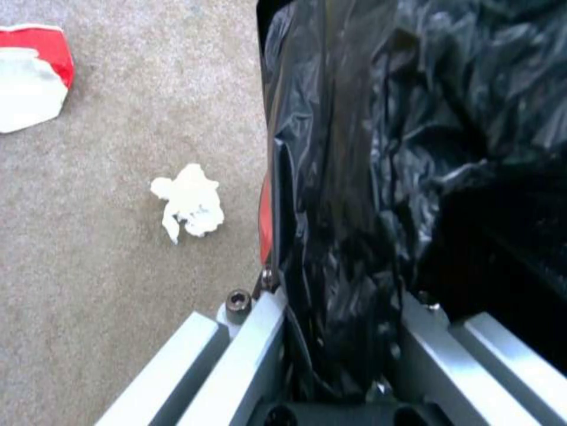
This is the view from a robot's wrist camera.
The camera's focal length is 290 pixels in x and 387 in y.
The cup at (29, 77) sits 34 centimetres from the camera.
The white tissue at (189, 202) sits 38 centimetres from the camera.
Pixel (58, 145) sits 36 centimetres from the camera.
